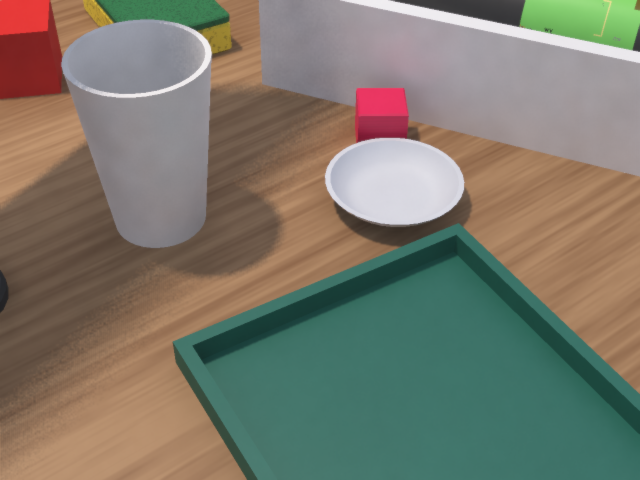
What's the distance from my viewpoint to the cup @ (146,128)?
Answer: I'd say 0.436 meters.
What's the distance from my viewpoint to the cube @ (381,113)?
Answer: I'd say 0.545 meters.
What's the distance from my viewpoint to the bowl @ (394,181)?
Answer: I'd say 0.539 meters.
What's the distance from my viewpoint to the surface at (501,343)?
Answer: I'd say 0.447 meters.
What's the distance from my viewpoint to the surface at (616,17)?
Answer: I'd say 0.588 meters.
What's the distance from my viewpoint to the surface at (181,457)?
Answer: I'd say 0.400 meters.
I want to know how far the bowl @ (394,181) is from the cube @ (381,113).
Answer: approx 0.043 meters
Do you think the surface at (465,80) or the surface at (519,289) is closer to the camera?
Answer: The surface at (519,289), by the look of it.
